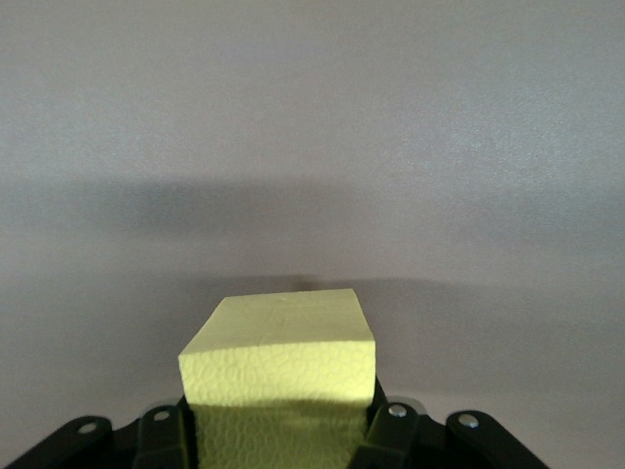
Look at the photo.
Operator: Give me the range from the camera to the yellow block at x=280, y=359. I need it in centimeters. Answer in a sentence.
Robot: The depth is 11.7 cm.
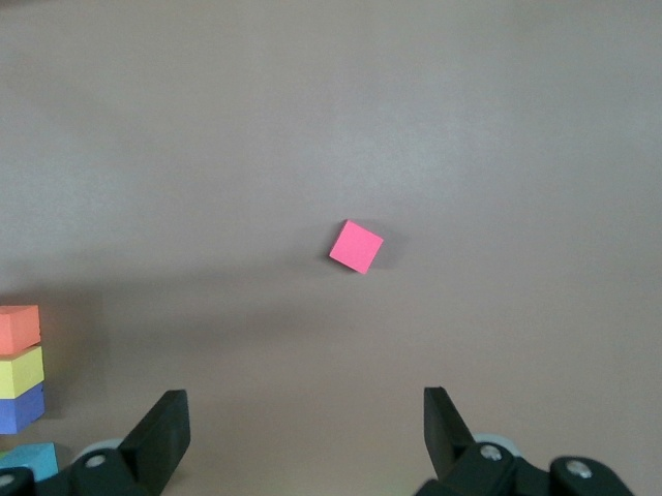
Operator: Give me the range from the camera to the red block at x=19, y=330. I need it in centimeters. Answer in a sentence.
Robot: The depth is 61.3 cm.
